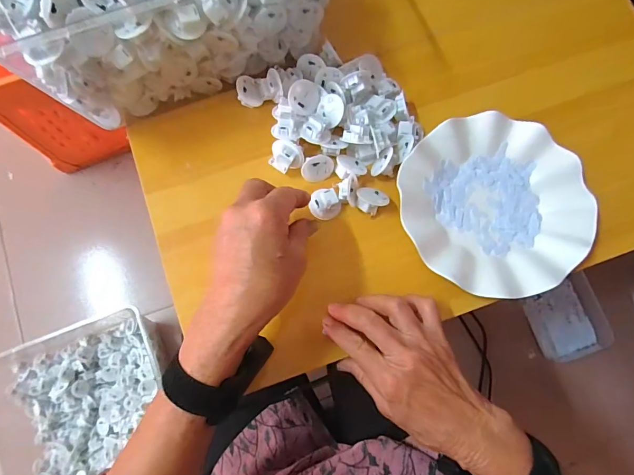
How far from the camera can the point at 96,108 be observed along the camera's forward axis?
38.5cm

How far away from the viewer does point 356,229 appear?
1.313ft

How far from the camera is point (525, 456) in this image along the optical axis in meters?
0.29

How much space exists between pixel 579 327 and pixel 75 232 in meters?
1.22

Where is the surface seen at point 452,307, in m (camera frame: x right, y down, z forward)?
(0.133, 0.069, 0.381)

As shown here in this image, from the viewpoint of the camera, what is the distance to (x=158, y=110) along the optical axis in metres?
0.42

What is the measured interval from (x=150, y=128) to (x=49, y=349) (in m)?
0.59

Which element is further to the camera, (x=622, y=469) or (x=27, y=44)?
(x=622, y=469)

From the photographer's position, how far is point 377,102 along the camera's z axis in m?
0.41

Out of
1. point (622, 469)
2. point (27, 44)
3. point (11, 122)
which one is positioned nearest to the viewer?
point (27, 44)

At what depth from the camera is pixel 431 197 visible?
398 millimetres

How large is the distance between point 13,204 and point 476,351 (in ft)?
3.70

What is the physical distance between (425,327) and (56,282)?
0.95m

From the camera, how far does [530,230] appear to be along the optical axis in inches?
15.61

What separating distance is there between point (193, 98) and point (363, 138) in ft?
0.62

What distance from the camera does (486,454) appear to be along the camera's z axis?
0.949 feet

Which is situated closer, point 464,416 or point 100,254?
point 464,416

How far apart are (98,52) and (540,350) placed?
37.73 inches

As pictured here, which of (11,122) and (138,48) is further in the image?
(11,122)

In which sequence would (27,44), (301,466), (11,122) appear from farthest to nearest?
1. (11,122)
2. (301,466)
3. (27,44)

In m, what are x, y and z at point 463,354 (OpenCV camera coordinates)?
(0.325, 0.261, 0.861)

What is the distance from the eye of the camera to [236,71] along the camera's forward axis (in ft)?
1.36

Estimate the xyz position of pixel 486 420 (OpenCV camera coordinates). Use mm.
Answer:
(134, 144, 302)
